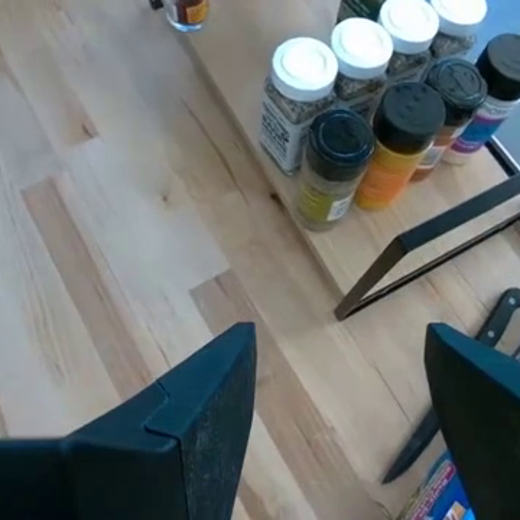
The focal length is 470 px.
### gripper pushed 0.52 m where it points... still short of the jar located at (305, 65)? (Y/N)
N

### Work out how far left or right the jar located at (305, 65) is from the claw.
Left: 0.007 m

### distance gripper fingertips→the black-handled knife?
~0.373 m

### vertical offset, wrist-cam image, gripper line to the jar located at (305, 65)
Up: 0.069 m

